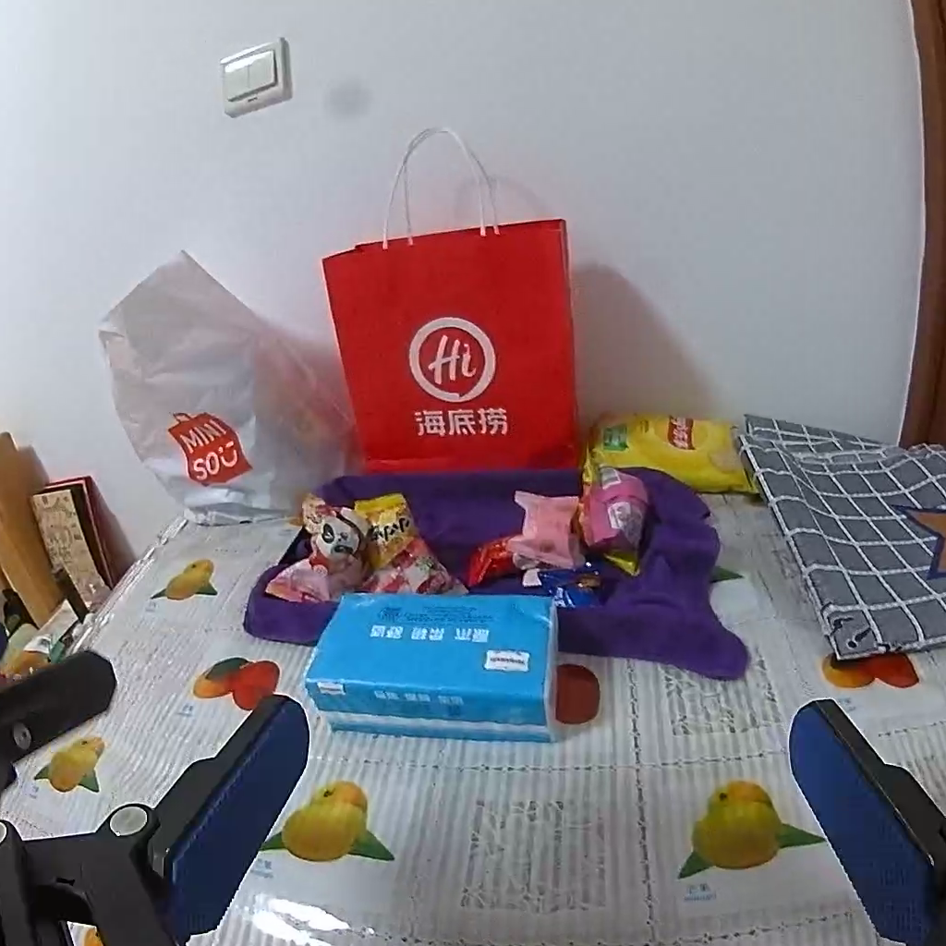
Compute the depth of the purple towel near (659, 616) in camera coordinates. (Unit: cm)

38.5 cm

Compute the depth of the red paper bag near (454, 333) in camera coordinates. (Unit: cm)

49.6 cm

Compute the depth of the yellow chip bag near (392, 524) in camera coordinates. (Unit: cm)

43.5 cm

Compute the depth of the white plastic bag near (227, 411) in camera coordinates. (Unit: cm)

49.4 cm

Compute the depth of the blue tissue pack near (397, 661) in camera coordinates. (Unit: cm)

33.3 cm

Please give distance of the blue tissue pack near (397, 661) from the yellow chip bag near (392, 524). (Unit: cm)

13.7 cm

